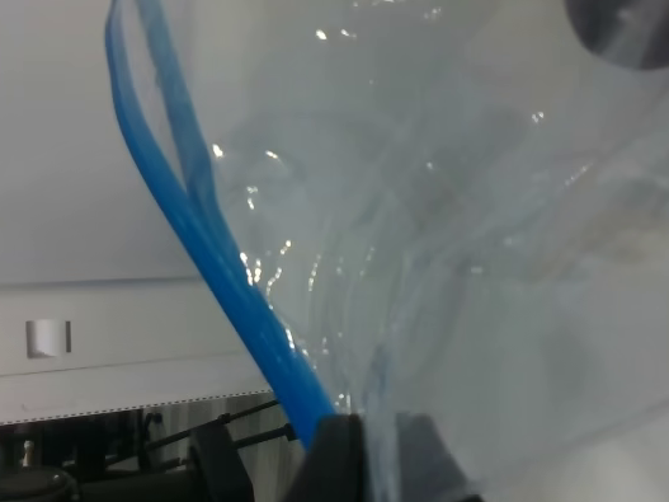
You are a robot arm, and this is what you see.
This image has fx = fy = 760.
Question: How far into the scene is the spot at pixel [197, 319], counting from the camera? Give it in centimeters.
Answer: 152.7 centimeters

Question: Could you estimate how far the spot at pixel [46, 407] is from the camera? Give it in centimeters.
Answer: 153.7 centimeters

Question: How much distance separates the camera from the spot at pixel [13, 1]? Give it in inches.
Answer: 28.4 inches

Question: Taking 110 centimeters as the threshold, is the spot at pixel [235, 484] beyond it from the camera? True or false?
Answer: False

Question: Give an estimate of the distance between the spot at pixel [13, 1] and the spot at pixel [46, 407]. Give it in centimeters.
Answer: 101.7 centimeters

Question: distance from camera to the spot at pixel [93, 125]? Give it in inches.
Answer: 32.4 inches

